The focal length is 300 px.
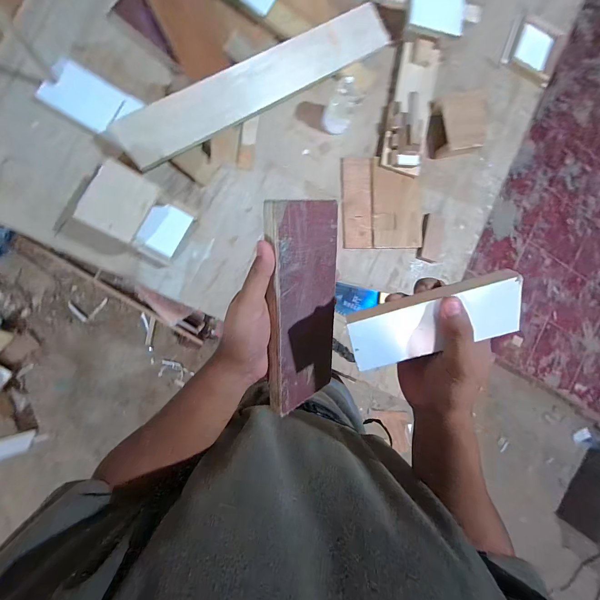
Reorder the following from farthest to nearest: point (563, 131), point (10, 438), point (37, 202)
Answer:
point (563, 131), point (10, 438), point (37, 202)

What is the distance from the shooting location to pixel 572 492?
1.72m

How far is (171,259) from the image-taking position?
630 millimetres

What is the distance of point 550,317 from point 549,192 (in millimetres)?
660

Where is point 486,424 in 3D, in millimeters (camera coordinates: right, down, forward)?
(1025, 685, 1621)

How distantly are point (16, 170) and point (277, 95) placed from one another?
21.45 inches

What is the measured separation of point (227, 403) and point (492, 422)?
1.82 metres

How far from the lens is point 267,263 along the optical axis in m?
0.25

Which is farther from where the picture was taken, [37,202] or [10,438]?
[10,438]

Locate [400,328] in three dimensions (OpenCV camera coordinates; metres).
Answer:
(0.083, 0.024, 0.245)

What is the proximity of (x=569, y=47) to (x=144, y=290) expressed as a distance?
101.14 inches

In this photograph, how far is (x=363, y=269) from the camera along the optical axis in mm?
737

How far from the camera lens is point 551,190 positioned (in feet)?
5.14

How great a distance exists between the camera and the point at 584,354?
1585 millimetres

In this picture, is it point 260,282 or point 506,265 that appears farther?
point 506,265

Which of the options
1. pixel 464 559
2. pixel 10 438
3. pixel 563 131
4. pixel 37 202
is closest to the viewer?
pixel 464 559

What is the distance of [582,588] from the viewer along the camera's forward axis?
1704 millimetres

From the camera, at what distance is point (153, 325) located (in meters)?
1.35

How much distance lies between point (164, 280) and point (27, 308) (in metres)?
1.07

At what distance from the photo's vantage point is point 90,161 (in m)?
0.62

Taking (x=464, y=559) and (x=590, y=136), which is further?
(x=590, y=136)

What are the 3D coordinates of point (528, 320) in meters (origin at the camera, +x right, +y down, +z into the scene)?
(1.158, 0.103, 1.496)

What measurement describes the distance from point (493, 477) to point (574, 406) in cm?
61.2
